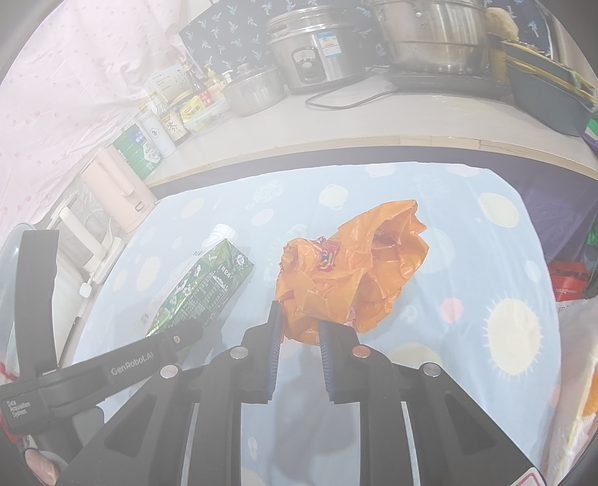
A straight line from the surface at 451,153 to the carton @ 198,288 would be 33 centimeters long.
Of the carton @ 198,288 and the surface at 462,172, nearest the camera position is the carton @ 198,288.
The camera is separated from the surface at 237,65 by 75 centimeters.
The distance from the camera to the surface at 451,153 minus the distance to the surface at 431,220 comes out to 4 centimeters.
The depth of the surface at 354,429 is 12 centimeters.
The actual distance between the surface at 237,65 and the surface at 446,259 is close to 109 centimeters.
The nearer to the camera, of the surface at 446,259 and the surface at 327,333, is the surface at 327,333.
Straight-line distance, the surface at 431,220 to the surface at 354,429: 19 centimeters.
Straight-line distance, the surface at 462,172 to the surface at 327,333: 27 centimeters.
